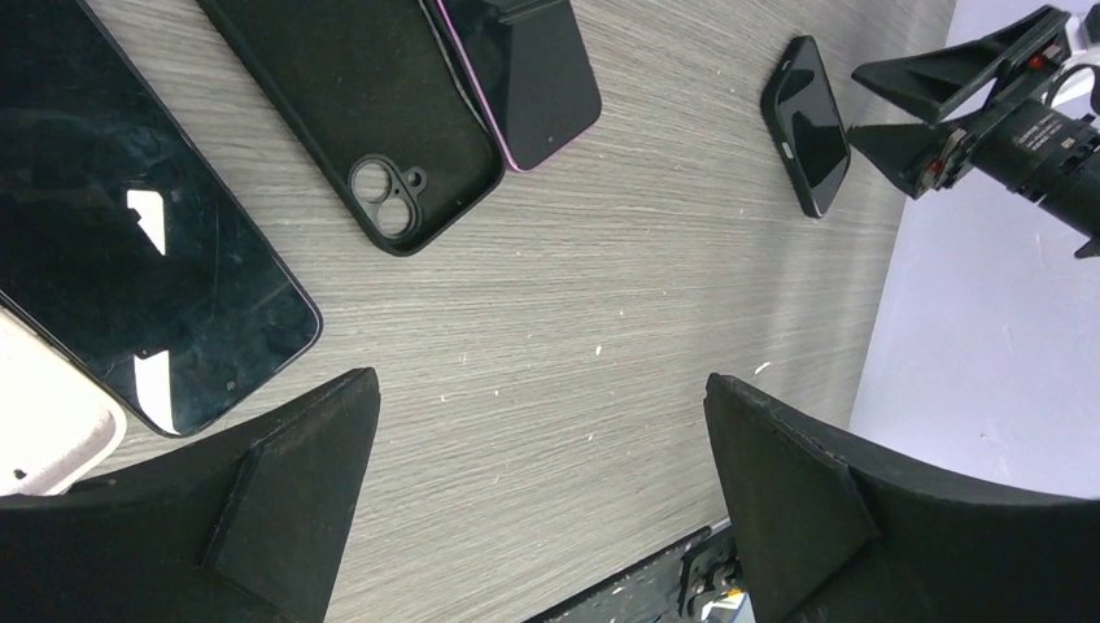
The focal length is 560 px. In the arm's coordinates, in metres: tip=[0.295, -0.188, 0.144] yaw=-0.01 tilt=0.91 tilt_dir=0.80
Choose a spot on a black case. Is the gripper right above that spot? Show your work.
Black case: at (345, 59)
Going straight down, the gripper lands at: (341, 297)
Offset right in the image ≈ 0.007 m
Offset up in the image ≈ 0.096 m
Image right, in the arm's axes = (cos(yaw), sin(yaw)) = (cos(-0.01), sin(-0.01)) = (1.000, -0.010)
Image up, in the arm's axes = (-sin(yaw), cos(yaw)) = (0.010, 1.000)
Move = offset right × image right + offset up × image up = 0.007 × (1.000, -0.010) + 0.096 × (0.010, 1.000) = (0.008, 0.096) m
Goal = tip + move = (0.295, -0.188) + (0.008, 0.096) = (0.303, -0.092) m
Distance to move = √(0.008² + 0.096²) = 0.096 m
Lined up (within 0.02 m)? 0.096 ≥ 0.02, so no
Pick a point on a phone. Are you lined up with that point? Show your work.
Phone: at (795, 103)
Going straight down, the gripper lands at: (341, 297)
Offset right in the image ≈ 0.358 m
Offset up in the image ≈ 0.103 m
Image right, in the arm's axes = (cos(yaw), sin(yaw)) = (cos(-0.01), sin(-0.01)) = (1.000, -0.010)
Image up, in the arm's axes = (-sin(yaw), cos(yaw)) = (0.010, 1.000)
Move = offset right × image right + offset up × image up = 0.358 × (1.000, -0.010) + 0.103 × (0.010, 1.000) = (0.359, 0.099) m
Goal = tip + move = (0.295, -0.188) + (0.359, 0.099) = (0.654, -0.089) m
Distance to move = √(0.359² + 0.099²) = 0.372 m
Lined up (within 0.02 m)? 0.372 ≥ 0.02, so no
